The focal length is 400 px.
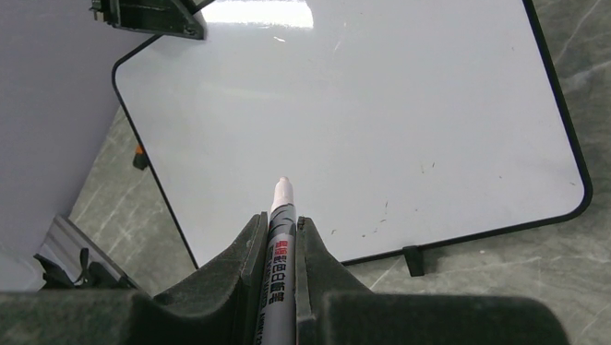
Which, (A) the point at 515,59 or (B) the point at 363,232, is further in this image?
(B) the point at 363,232

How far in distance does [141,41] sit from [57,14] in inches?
6.34

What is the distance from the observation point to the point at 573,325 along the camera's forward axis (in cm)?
32.2

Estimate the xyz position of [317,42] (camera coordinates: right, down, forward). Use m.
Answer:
(0.011, -0.119, 0.368)

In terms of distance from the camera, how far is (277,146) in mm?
407

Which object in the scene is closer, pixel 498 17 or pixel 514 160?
pixel 498 17

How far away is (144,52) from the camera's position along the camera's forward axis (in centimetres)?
45.7

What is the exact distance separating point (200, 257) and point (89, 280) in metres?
0.276

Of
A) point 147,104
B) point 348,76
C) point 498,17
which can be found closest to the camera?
point 498,17

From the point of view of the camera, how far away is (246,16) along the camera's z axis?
1.253ft

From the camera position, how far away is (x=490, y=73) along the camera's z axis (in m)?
0.311

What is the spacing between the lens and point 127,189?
0.702 metres

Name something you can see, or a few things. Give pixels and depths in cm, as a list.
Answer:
- marker (277, 273): 10.8 cm

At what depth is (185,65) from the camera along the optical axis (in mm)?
432

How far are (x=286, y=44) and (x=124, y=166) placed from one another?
0.488 m

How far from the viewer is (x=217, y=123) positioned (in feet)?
1.425

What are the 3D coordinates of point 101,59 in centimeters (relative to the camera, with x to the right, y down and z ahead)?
(-40.4, -22.3, 78.0)

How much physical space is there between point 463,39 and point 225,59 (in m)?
0.225
